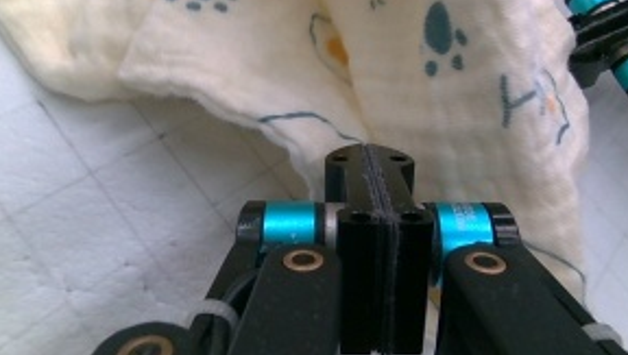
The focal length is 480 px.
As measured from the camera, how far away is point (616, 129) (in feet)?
0.67

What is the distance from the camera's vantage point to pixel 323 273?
68 mm

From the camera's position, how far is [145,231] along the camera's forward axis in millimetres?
115

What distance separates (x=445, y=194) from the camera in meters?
0.12

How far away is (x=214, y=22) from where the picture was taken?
105 millimetres

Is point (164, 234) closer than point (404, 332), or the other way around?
point (404, 332)

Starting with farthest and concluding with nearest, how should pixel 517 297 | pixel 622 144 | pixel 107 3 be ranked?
pixel 622 144 > pixel 107 3 > pixel 517 297

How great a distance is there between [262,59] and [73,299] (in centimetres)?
6.8

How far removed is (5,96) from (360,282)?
3.92 inches

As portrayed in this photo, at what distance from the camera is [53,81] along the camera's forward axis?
0.399 feet

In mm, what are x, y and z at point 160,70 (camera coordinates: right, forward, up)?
(-32, 98, 22)

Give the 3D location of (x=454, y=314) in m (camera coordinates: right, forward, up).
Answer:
(0.021, 0.070, -0.020)

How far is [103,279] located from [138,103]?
4.8cm

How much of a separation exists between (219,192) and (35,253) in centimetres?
4.4

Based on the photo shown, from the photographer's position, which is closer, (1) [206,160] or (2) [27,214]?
(2) [27,214]

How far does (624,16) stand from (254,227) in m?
0.17

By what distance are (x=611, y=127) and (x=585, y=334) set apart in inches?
7.15

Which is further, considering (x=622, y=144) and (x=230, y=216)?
(x=622, y=144)

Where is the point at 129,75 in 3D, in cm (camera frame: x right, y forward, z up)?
(-3.9, 10.0, 2.2)

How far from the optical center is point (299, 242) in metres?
0.08

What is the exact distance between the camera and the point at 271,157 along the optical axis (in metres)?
0.14

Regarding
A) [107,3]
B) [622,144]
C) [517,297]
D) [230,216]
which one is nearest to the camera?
[517,297]

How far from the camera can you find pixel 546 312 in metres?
0.06
